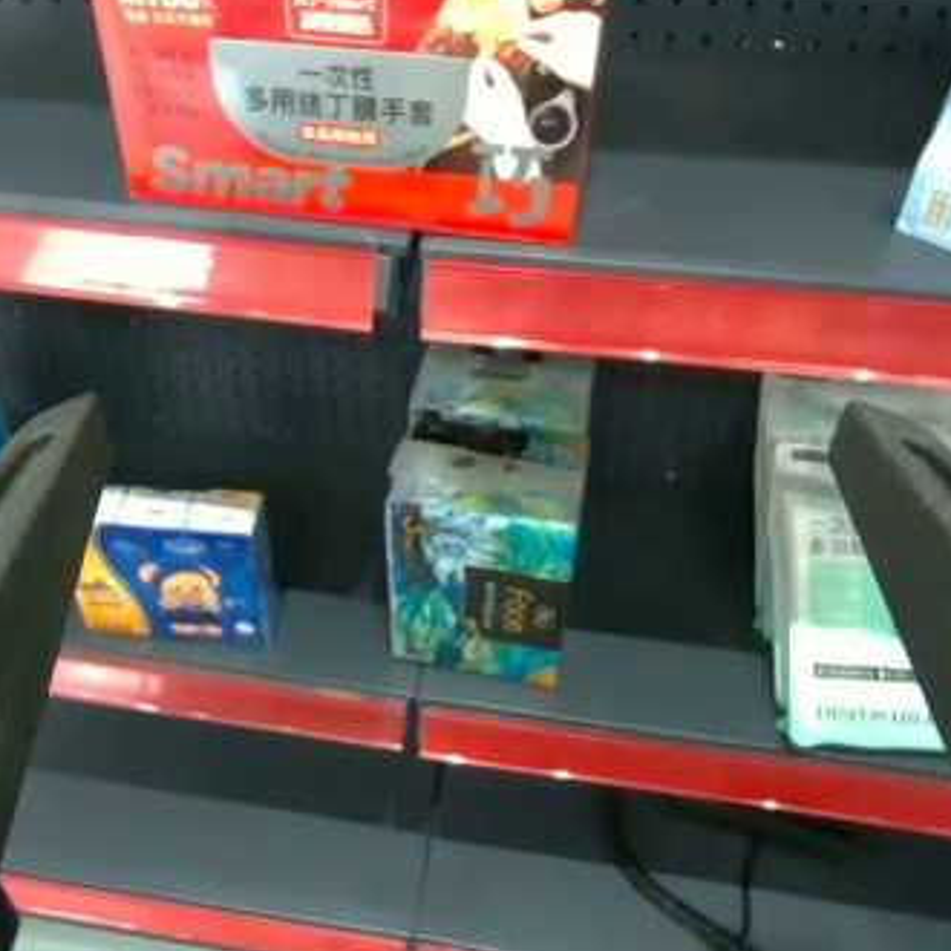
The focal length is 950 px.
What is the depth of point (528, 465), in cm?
65.1
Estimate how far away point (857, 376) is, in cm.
45.8
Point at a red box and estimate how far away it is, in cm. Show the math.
Position in the image: (347, 82)
Edges: (101, 43), (594, 97)
Size in pixels = √((594 − 101)² + (97 − 43)²) = 496 px
Physical size ≈ 23.4 cm
Depth = focal length × physical size ÷ size in pixels = 950 × 23.4 ÷ 496 = 44.8 cm
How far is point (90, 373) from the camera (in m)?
0.937
